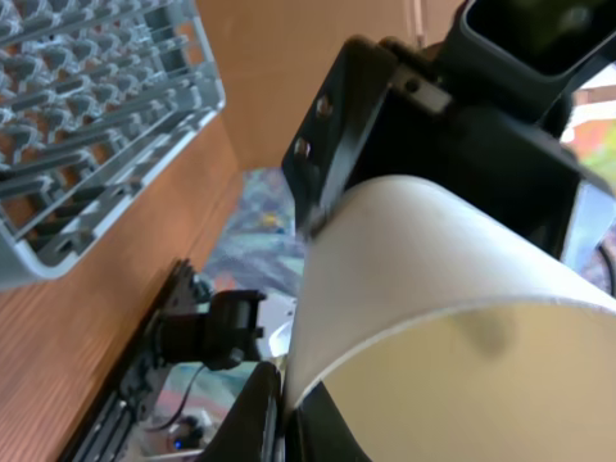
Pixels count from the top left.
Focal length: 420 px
- Find the distance between point <244, 270> and the camera. (in centimeters) Return JSON.
- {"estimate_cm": 112.1}
- Tell me the distance from the camera to point <221, 208>. (in centimeters) Return JSON.
- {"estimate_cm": 85.4}
- nearer the camera? point <26, 235> or point <112, 162>
Return JSON.
- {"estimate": "point <26, 235>"}
- Compare point <599, 429> with point <128, 28>: which one is closer to the camera? Return JSON.
- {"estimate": "point <599, 429>"}
- Estimate the distance between the camera and point <87, 354>. (in centimeters) Return JSON.
- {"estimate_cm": 44.0}
- how far is it point <87, 354> to point <599, 429>
(in centimeters) Return JSON.
- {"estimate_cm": 46.9}
- how far is point <128, 28> from point <221, 208> in real life
(in centimeters) Return JSON.
- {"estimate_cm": 38.1}
- Next, the distance between point <244, 270> and point <112, 162>. (in centimeters) Return JSON.
- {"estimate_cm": 66.2}
